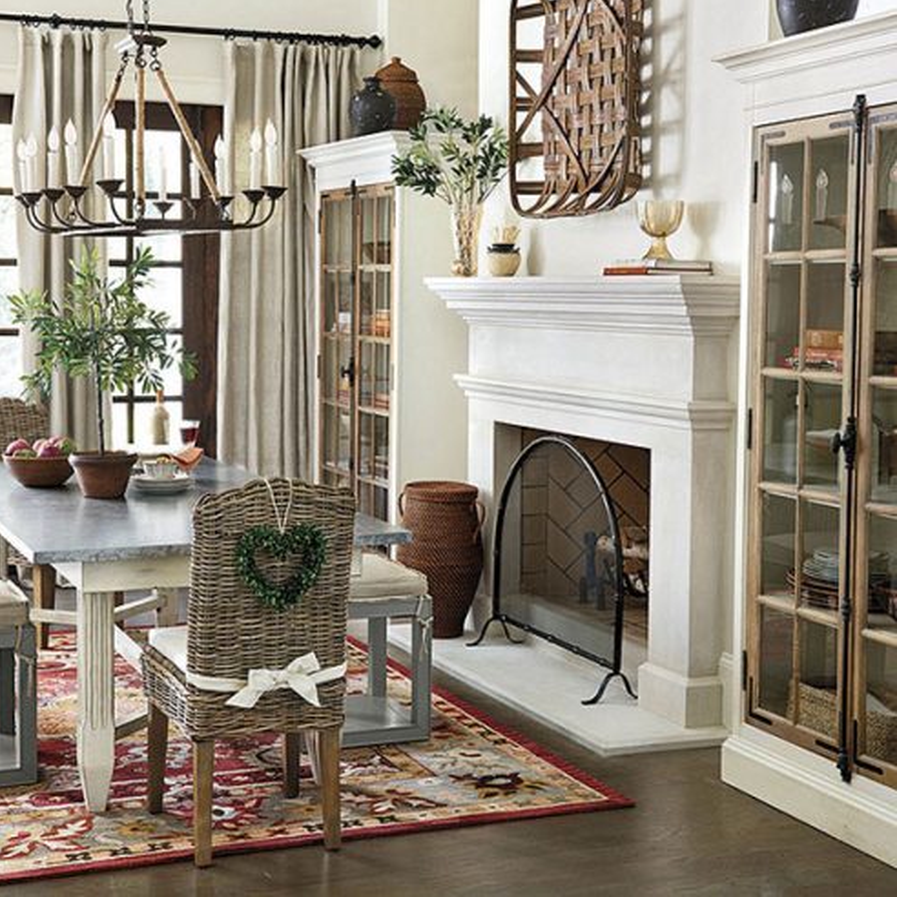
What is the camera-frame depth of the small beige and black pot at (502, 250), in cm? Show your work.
Edges: (504, 224), (504, 277)
Actual span parallel to the image plane ≈ 20.5 cm
Span in the image = 277 − 224 = 53 px
Focal length ≈ 1600 px
Depth = focal length × actual span / span in the image = 1600 × 20.5 / 53 = 618.9 cm
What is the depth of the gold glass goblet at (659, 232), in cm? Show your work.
Edges: (661, 199), (661, 261)
Actual span parallel to the image plane ≈ 20.0 cm
Span in the image = 261 − 199 = 62 px
Depth = focal length × actual span / span in the image = 1600 × 20.0 / 62 = 516.1 cm
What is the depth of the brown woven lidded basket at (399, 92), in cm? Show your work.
Edges: (390, 59), (414, 127)
Actual span parallel to the image plane ≈ 32.5 cm
Span in the image = √((414 − 390)² + (127 − 59)²) = 72 px
Depth = focal length × actual span / span in the image = 1600 × 32.5 / 72 = 722.2 cm
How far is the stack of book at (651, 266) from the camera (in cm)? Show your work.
Edges: (603, 268), (712, 266)
Actual span parallel to the image plane ≈ 34.5 cm
Span in the image = √((712 − 603)² + (268 − 266)²) = 109 px
Depth = focal length × actual span / span in the image = 1600 × 34.5 / 109 = 506.4 cm
